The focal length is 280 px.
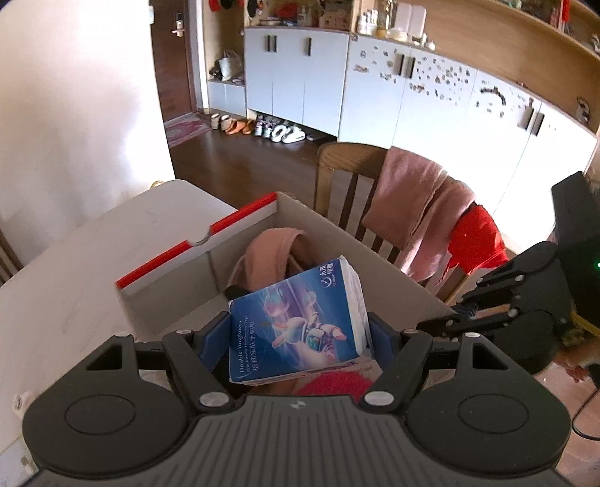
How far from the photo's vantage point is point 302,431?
0.049 m

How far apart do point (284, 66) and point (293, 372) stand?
7.443 feet

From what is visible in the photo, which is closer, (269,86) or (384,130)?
(384,130)

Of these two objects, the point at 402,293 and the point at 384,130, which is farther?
the point at 384,130

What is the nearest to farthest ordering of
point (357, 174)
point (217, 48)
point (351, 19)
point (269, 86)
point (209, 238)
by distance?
point (209, 238) → point (357, 174) → point (351, 19) → point (269, 86) → point (217, 48)

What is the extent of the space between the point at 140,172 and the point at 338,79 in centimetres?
138.5

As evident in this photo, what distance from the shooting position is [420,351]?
80 mm

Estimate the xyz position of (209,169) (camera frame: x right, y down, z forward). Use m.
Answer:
(-0.653, -0.591, 1.941)

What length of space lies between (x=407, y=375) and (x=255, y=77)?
100.28 inches

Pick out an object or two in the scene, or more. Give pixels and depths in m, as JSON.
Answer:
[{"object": "open cardboard box", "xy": [196, 247], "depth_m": 0.274}, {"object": "blue tissue pack", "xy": [300, 322], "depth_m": 0.121}, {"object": "white table", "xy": [75, 262], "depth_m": 0.367}]

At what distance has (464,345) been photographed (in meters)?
0.080

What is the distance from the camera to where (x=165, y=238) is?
415 mm

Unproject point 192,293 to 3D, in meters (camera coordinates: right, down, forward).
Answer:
(-0.122, 0.050, 0.310)

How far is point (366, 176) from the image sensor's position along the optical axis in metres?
0.631

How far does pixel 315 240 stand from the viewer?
315 millimetres

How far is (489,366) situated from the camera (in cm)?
7.1

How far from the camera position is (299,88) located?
189.1 centimetres

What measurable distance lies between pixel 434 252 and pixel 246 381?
0.547 meters
